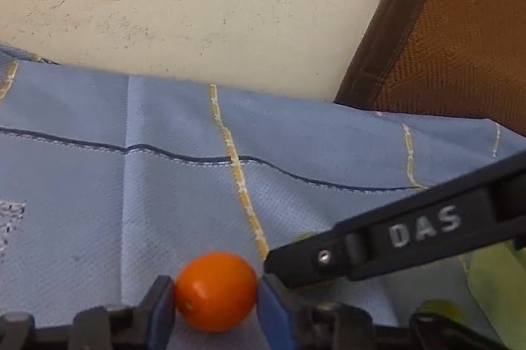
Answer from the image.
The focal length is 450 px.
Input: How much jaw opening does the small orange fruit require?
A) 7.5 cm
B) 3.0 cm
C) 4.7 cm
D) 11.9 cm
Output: B)
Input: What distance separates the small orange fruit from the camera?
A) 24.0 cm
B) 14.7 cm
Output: B)
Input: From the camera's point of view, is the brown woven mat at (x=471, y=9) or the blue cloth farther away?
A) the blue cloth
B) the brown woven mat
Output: B)
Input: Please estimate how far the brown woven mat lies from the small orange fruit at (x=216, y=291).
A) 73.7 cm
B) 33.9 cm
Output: B)
